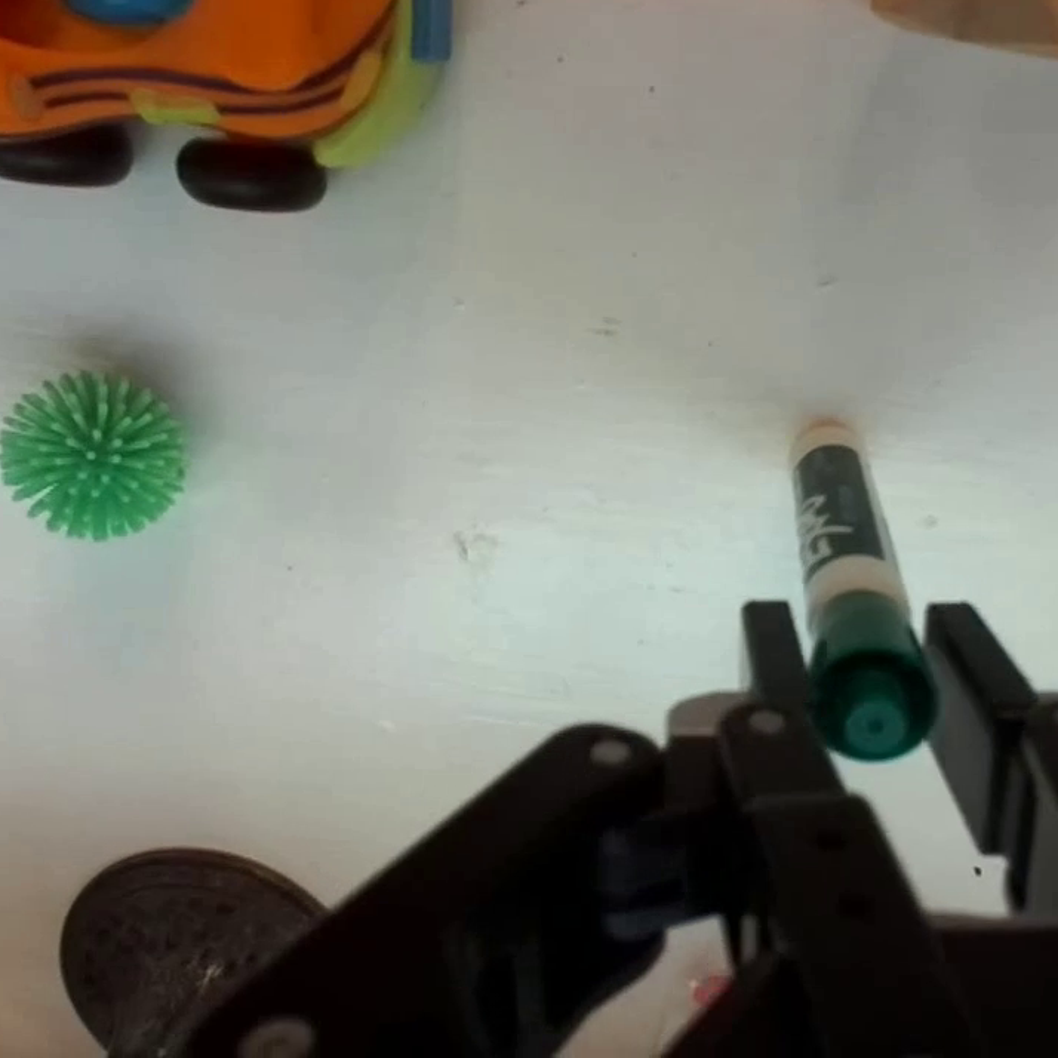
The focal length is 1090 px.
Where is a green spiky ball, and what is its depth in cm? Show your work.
Location: (91, 455)
Edges: (81, 536), (104, 376)
Span in pixels = √((104 - 81)² + (536 - 376)²) = 162 px
True span ≈ 3.6 cm
Distance = focal length · true span / span in pixels = 1090 · 3.6 / 162 = 24.2 cm
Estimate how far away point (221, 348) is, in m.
0.256
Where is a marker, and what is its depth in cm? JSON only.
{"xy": [874, 697], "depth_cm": 14.1}
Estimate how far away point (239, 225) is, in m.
0.246
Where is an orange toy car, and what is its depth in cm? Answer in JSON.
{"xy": [25, 74], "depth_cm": 18.6}
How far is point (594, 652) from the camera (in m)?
0.276
